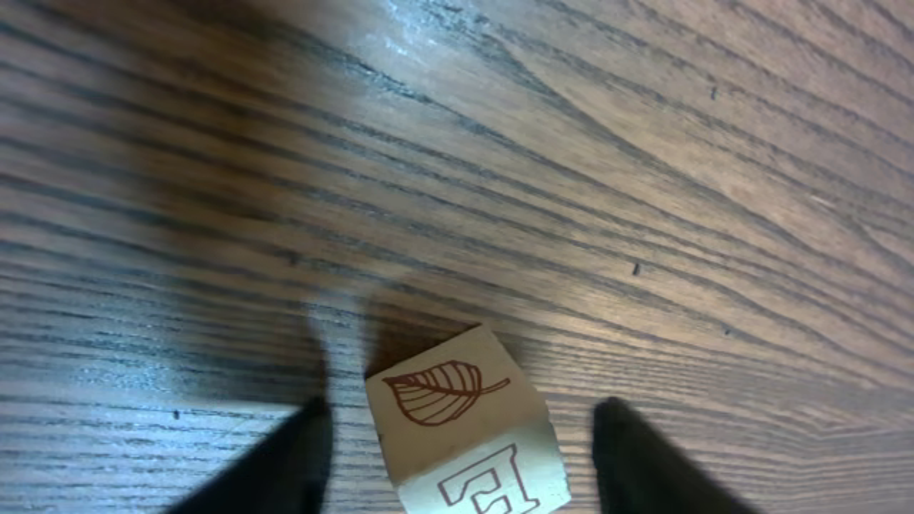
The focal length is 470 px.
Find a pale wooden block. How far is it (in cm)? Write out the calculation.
Position in the image: (454, 400)
Edge pixels: (386, 459), (545, 409)
Apparent span = sqrt((545 - 386)^2 + (459 - 409)^2) = 167 px
Real span: about 2.9 cm
Distance from the camera = focal length * real span / apparent span = 470 * 2.9 / 167 = 8.2 cm
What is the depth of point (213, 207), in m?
0.079
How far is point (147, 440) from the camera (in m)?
0.091
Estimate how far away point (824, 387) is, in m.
0.178
